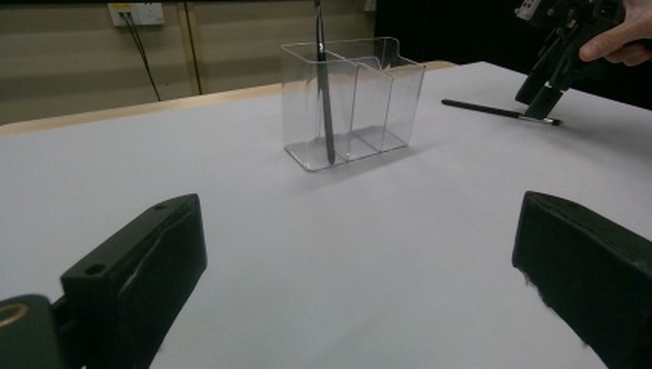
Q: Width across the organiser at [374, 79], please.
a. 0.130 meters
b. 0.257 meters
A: a
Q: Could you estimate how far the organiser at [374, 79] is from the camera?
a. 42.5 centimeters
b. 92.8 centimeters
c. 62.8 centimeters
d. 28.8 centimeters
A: d
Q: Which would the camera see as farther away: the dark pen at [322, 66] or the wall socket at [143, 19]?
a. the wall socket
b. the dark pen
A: a
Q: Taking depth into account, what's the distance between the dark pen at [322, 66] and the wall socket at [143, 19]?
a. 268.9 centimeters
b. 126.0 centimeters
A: b
